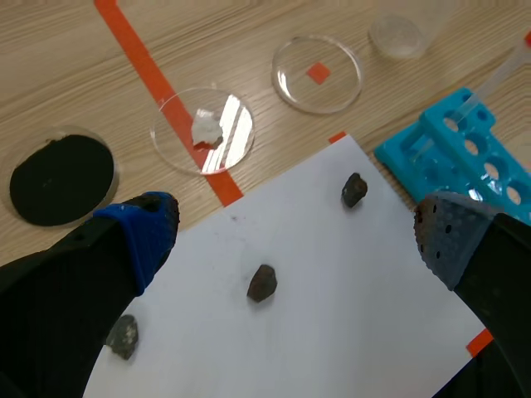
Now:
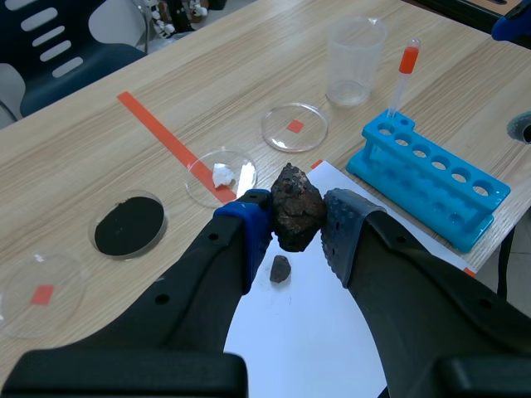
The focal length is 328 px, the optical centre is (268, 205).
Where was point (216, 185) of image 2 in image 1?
[194, 141]
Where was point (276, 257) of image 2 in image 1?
[261, 267]
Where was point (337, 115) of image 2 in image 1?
[377, 69]
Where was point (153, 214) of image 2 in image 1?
[101, 167]
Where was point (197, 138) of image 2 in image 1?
[178, 60]
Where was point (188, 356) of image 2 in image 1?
on the gripper
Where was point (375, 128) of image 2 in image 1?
[440, 116]
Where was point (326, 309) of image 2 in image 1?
[311, 348]
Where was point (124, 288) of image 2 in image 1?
hidden
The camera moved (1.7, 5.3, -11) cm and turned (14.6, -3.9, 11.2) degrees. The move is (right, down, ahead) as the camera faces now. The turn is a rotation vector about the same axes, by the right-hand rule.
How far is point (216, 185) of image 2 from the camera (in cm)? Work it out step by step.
In image 1: (194, 141)
Lens distortion: small
Without the rotation = (194, 141) rotated by (-14.6, 3.9, -11.2) degrees = (215, 238)
Disparity in y = 238 − 185 = 53 px
Pixels from centre = 238 − 205 = 33 px
Depth = (focal length × move down − pixels from centre × move ahead) / disparity = (328 × 5.3 − 33 × (-11)) / 53 = (1738.4 − (-363)) / 53 = 2101.4 / 53 = 39.6 cm
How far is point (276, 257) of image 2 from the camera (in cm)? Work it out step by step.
In image 1: (261, 267)
Lens distortion: small
Without the rotation = (261, 267) rotated by (-14.6, 3.9, -11.2) degrees = (306, 358)
Disparity in y = 358 − 257 = 101 px
Pixels from centre = 358 − 205 = 153 px
Depth = (focal length × move down − pixels from centre × move ahead) / disparity = (328 × 5.3 − 153 × (-11)) / 101 = (1738.4 − (-1683)) / 101 = 3421.4 / 101 = 33.9 cm
